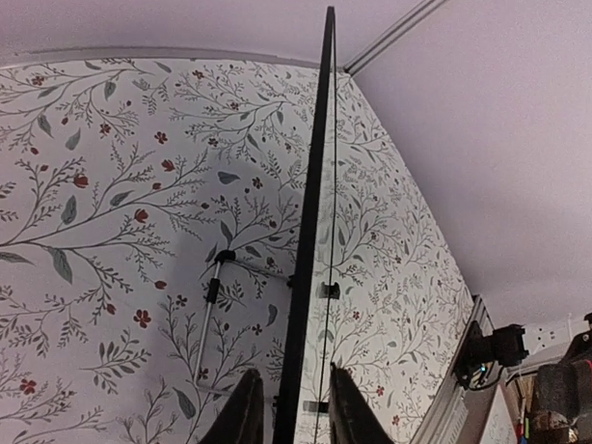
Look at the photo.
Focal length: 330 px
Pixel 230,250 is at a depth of 372 millimeters.
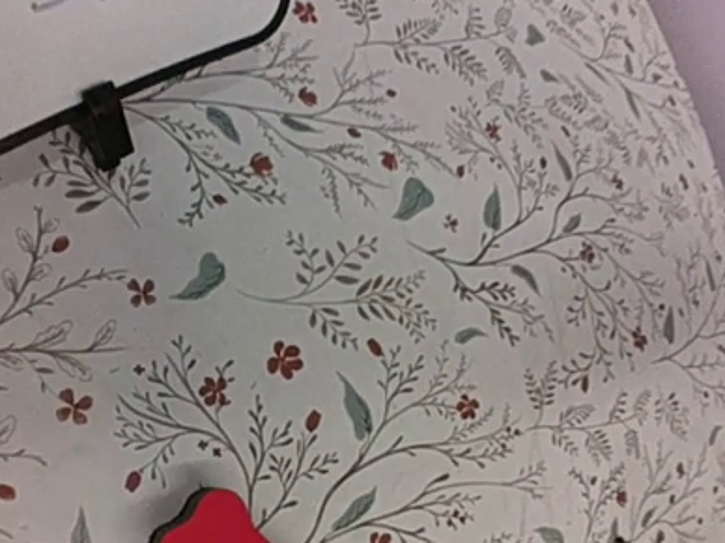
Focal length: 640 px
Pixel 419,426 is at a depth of 301 millimeters.
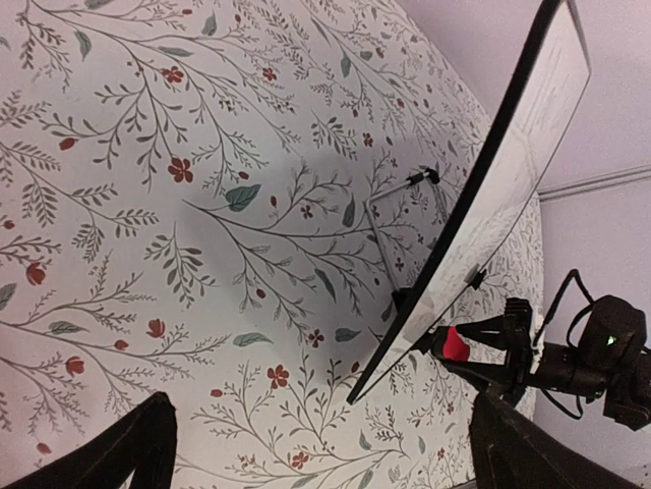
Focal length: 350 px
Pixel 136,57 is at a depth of 201 millimeters.
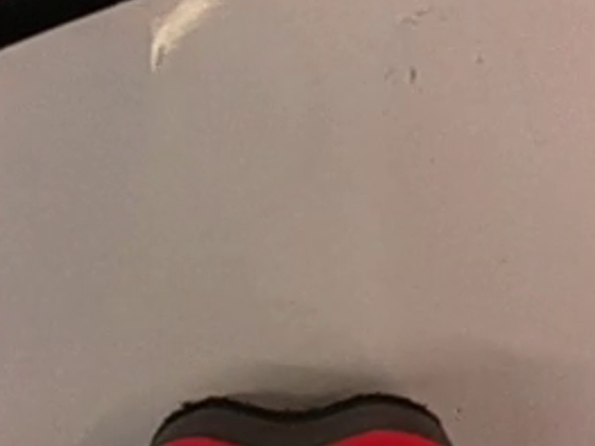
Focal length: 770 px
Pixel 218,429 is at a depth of 83 millimeters.
